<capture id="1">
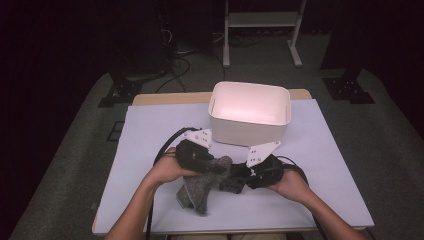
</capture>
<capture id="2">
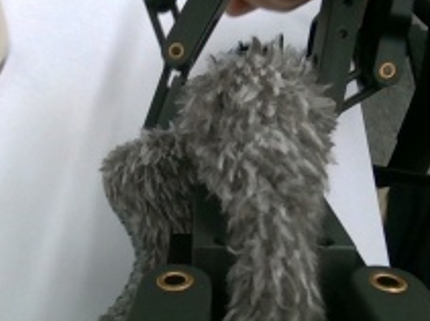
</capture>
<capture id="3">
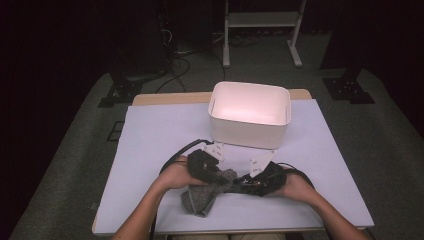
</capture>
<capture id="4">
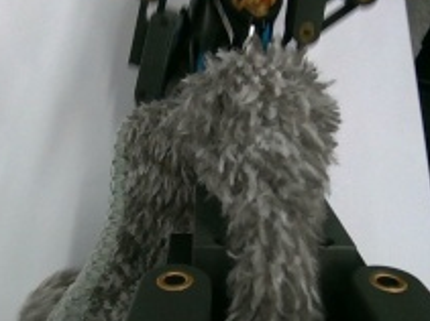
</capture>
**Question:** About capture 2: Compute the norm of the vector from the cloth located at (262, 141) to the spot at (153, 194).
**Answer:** Straight line: 36 mm.

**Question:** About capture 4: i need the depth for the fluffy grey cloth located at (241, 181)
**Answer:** 71 mm from the camera.

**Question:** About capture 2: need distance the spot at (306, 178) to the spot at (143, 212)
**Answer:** 42 mm

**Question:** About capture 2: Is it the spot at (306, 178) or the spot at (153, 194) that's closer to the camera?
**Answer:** That's the spot at (306, 178).

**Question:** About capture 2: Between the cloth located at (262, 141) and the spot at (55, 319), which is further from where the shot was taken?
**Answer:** The spot at (55, 319).

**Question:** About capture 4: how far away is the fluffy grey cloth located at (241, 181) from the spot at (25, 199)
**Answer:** Estimated: 139 mm.

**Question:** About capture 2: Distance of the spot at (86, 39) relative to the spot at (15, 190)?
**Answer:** Around 133 mm.

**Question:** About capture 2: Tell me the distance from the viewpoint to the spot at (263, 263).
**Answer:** The camera is 66 mm from the spot at (263, 263).

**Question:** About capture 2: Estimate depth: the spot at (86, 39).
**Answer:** About 332 mm from the camera.

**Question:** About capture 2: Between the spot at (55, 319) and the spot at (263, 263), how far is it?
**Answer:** Straight line: 188 mm.

